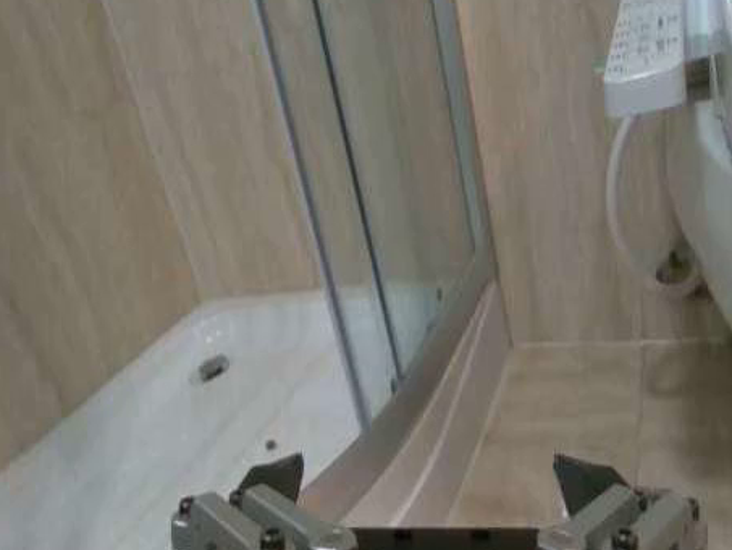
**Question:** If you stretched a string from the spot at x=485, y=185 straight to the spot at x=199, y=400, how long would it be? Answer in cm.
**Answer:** 67.7 cm.

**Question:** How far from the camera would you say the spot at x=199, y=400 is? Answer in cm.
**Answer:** 112.2 cm.

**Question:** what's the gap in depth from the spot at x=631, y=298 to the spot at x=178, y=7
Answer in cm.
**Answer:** 18.8 cm.

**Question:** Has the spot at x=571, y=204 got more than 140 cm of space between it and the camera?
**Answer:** No.

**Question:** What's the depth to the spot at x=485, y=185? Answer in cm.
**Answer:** 87.1 cm.

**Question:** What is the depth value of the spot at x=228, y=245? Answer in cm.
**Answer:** 116.1 cm.

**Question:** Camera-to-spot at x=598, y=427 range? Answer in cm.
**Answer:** 82.2 cm.

